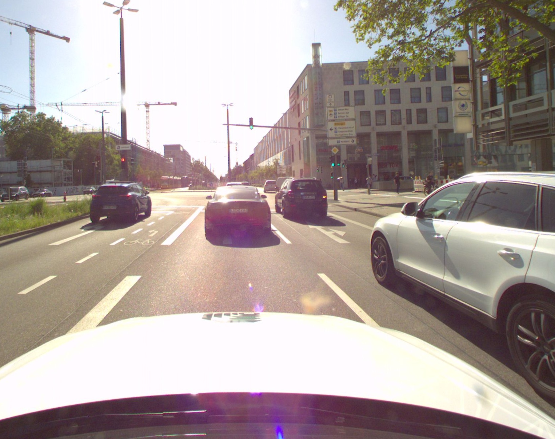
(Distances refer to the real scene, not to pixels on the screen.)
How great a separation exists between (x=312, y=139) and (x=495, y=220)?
58.3 meters

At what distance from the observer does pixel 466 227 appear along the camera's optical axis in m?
3.75

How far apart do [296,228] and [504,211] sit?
829cm

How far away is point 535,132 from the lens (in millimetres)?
20845

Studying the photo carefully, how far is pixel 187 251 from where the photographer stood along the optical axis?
7799 mm

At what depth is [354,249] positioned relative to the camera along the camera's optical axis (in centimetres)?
828

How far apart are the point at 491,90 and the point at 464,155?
1839 inches

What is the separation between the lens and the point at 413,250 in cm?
468

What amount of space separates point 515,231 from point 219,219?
24.0 feet

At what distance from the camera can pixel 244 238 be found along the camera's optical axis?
31.9 feet

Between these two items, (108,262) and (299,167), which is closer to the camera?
(108,262)

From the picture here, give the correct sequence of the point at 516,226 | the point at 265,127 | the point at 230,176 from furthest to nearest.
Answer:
the point at 230,176 > the point at 265,127 > the point at 516,226

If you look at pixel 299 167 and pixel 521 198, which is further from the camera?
pixel 299 167

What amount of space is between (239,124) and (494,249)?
23386 millimetres

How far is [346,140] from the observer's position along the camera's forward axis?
85.7 ft

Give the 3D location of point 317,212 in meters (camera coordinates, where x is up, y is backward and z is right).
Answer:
(0.34, -15.00, 1.52)

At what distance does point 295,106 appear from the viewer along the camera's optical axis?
7137 centimetres

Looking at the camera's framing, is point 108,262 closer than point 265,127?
Yes

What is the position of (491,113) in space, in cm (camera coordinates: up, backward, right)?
(658, -2351, 1307)

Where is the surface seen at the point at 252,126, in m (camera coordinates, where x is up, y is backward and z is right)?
(6.64, -24.97, -1.87)

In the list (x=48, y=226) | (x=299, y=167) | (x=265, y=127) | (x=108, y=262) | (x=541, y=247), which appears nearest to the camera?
(x=541, y=247)

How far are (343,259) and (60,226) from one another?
9948 millimetres

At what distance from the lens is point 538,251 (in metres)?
2.91
